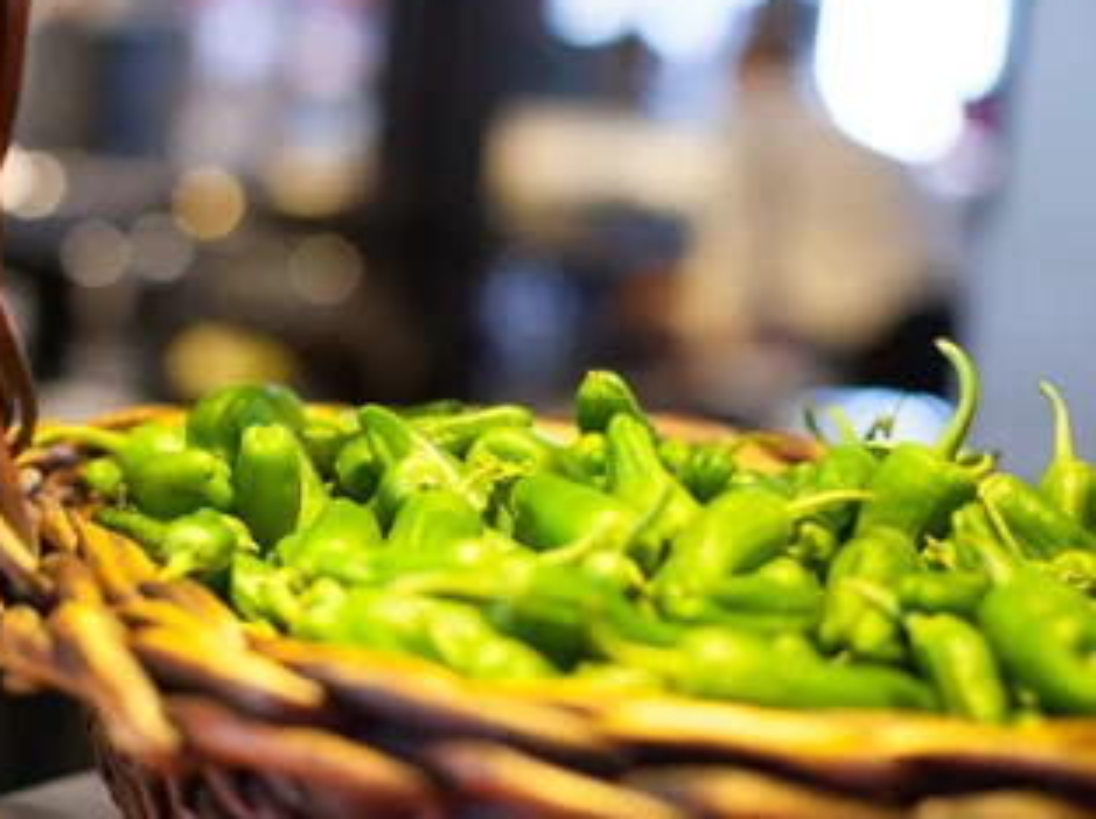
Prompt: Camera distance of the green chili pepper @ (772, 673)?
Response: approx. 74.4 cm

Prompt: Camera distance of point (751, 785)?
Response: approx. 72.4 cm

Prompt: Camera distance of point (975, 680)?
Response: approx. 74.7 cm

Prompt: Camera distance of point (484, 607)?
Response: approx. 75.7 cm

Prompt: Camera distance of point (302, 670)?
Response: approx. 73.6 cm

